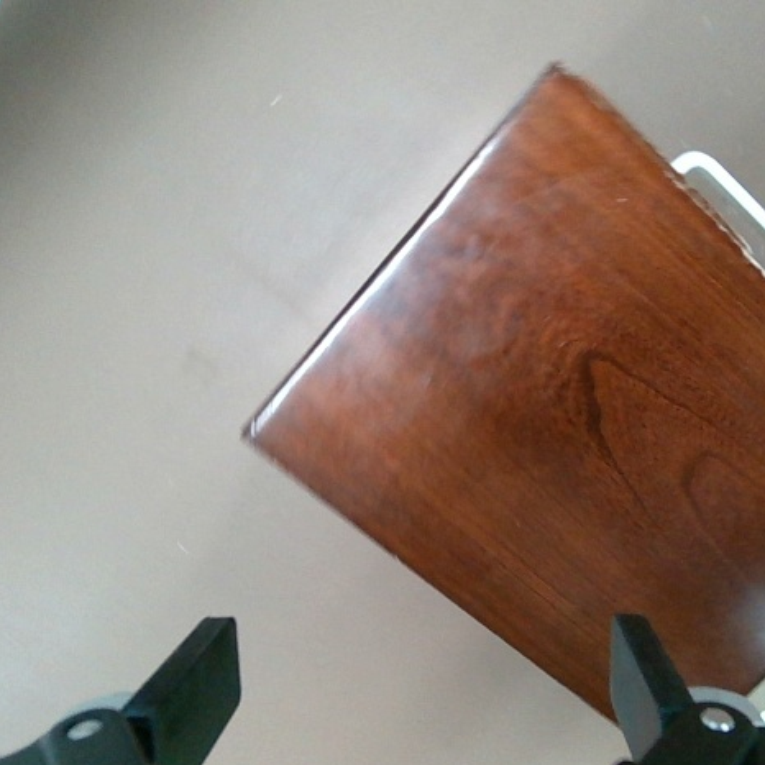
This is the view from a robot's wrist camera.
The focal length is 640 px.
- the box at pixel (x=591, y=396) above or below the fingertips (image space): Above.
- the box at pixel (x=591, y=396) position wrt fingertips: 8.0 centimeters to the right / 4.8 centimeters up / 19.2 centimeters forward.
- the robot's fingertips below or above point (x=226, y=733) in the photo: Above.
